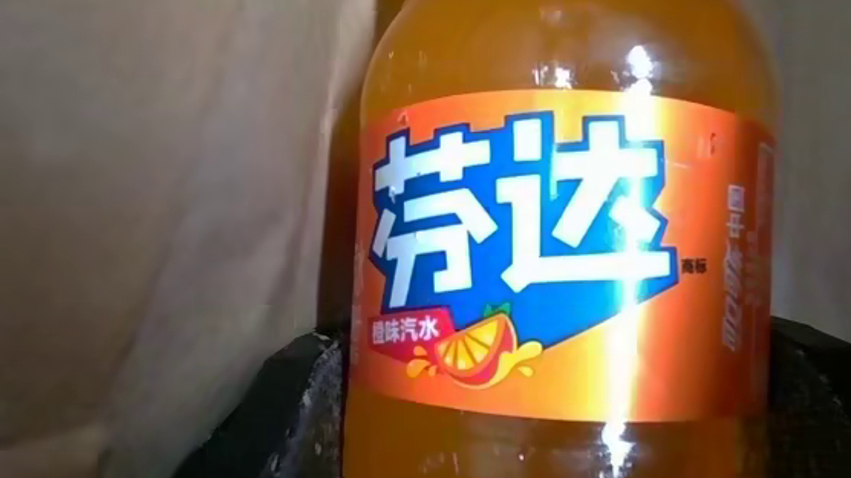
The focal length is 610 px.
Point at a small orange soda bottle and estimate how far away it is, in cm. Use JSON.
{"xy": [556, 440], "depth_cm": 7.0}
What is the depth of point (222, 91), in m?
0.076
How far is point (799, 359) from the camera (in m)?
0.079
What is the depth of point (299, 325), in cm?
9.5
